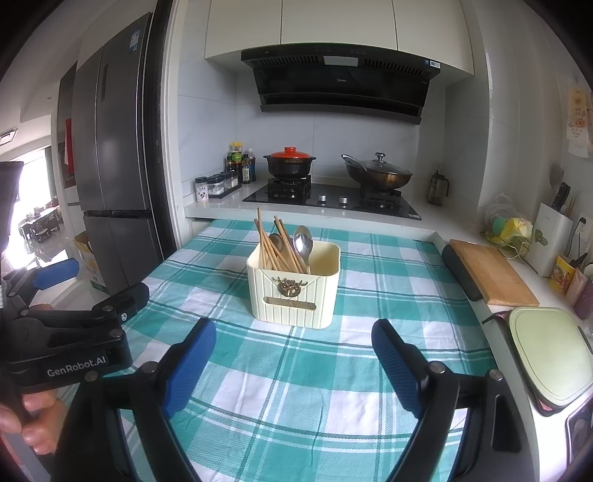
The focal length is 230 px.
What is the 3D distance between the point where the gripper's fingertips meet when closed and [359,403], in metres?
0.26

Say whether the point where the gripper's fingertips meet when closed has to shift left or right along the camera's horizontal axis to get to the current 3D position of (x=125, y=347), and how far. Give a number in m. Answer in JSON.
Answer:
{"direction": "left", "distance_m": 0.081}

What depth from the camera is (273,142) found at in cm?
125.3

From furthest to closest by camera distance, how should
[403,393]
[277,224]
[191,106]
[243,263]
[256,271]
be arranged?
1. [191,106]
2. [243,263]
3. [277,224]
4. [256,271]
5. [403,393]

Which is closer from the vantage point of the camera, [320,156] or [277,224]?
[277,224]

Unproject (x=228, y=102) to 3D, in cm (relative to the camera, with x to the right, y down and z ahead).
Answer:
(-37.4, -89.8, 106.9)

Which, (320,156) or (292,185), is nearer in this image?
(292,185)

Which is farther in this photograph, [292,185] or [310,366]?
[292,185]

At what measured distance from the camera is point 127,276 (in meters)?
1.18

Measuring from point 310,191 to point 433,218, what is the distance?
60.5 cm

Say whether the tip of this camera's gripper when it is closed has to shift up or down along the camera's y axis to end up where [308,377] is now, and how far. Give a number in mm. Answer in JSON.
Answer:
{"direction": "down", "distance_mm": 158}

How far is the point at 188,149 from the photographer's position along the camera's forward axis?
33.81 inches

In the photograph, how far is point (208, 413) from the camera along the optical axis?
0.26 meters

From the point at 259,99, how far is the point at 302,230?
44.93 inches

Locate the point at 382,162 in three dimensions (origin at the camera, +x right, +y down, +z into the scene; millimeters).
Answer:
(416, -433, 933)

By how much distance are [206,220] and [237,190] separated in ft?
0.96

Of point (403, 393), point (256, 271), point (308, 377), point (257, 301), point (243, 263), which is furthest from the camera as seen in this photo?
point (243, 263)

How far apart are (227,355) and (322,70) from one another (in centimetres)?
121.1

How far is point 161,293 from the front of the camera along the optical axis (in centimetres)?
49.7

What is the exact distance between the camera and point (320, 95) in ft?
3.18

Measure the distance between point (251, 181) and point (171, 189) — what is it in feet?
1.91

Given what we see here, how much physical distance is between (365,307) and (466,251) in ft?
1.30

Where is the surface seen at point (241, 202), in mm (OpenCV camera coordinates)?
(-219, -231, 940)

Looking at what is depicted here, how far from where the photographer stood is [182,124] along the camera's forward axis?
76.6 centimetres

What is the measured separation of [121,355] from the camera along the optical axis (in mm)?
79

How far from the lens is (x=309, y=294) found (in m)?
0.39

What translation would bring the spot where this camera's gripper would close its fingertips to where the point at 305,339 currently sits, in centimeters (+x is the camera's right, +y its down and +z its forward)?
(2.3, 11.8, 27.4)
